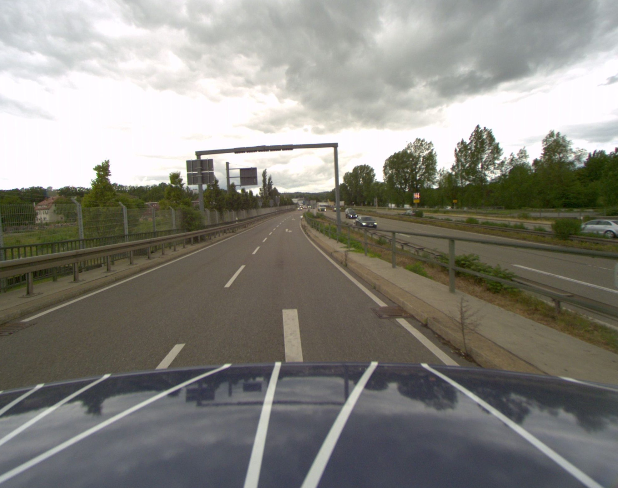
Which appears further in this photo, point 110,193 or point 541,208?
point 541,208

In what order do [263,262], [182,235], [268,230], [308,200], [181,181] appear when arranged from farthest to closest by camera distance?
[308,200] → [268,230] → [181,181] → [182,235] → [263,262]

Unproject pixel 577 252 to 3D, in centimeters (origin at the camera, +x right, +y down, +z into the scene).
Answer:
(1655, 40, 2005)

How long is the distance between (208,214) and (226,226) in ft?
7.06

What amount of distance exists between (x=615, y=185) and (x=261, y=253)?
55.7 m

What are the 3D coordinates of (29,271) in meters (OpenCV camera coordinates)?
(-5.75, 0.59, 5.27)

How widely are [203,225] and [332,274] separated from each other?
12991mm

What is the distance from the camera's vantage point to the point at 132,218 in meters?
11.3

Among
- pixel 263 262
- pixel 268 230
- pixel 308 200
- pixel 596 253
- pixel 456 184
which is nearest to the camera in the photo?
pixel 263 262

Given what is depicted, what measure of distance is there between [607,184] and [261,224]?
50.2 meters

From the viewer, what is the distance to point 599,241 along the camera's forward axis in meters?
19.8

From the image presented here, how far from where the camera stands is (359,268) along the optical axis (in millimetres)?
9000

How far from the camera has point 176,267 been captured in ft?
33.1

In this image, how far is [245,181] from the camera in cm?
3838

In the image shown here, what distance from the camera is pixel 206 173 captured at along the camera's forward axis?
72.8 feet

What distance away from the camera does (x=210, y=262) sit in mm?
11003

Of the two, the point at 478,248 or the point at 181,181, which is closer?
the point at 181,181

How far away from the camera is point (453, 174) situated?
7849 centimetres

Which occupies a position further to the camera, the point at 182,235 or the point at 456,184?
the point at 456,184

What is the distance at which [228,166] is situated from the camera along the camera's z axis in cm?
3752

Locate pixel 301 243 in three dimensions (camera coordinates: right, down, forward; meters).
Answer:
(-0.64, -0.03, 18.02)

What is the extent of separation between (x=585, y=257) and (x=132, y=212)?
24.4m

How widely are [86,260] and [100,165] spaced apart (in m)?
6.05
